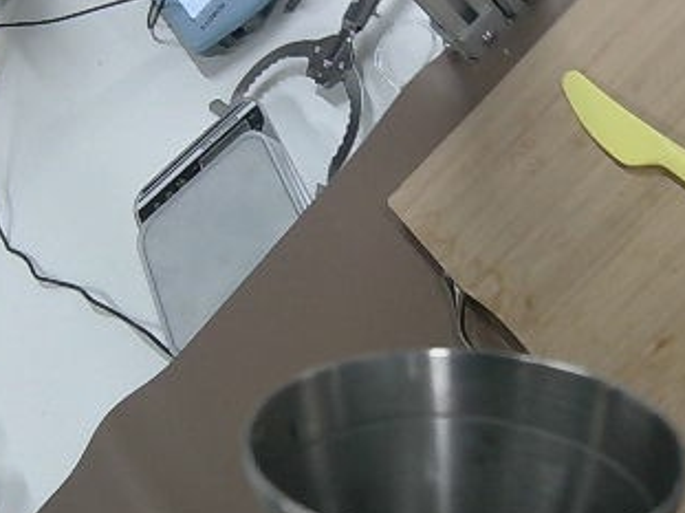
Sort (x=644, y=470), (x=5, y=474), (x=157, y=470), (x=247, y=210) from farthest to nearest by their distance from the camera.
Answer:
(x=5, y=474), (x=247, y=210), (x=157, y=470), (x=644, y=470)

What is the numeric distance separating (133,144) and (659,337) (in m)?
0.606

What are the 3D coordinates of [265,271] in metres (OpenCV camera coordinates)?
(-0.048, 0.009, 0.639)

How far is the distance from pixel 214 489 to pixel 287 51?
39.9cm

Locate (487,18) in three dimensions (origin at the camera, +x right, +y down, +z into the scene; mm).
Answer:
(84, -137, 583)

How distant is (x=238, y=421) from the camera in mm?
608

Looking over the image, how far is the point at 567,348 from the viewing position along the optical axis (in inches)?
19.17

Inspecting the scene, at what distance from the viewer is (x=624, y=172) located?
0.502 metres

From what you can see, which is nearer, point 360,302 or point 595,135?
point 595,135

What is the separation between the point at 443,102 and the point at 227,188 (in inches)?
9.65

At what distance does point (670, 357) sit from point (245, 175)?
1.354 feet

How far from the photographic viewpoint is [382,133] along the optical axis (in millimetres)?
623

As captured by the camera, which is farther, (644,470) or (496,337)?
(496,337)

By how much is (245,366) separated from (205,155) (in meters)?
0.260

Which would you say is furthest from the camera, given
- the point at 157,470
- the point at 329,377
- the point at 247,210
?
the point at 247,210

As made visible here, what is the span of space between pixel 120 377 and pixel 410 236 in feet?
1.159

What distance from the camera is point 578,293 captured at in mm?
493

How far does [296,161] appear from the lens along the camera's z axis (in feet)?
2.673

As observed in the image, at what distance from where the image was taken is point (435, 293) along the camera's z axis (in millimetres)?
560

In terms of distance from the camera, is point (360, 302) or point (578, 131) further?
point (360, 302)

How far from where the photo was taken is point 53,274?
0.941 metres

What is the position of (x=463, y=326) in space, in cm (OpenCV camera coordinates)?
(6.4, 3.7, 53.8)

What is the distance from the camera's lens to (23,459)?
0.868 m
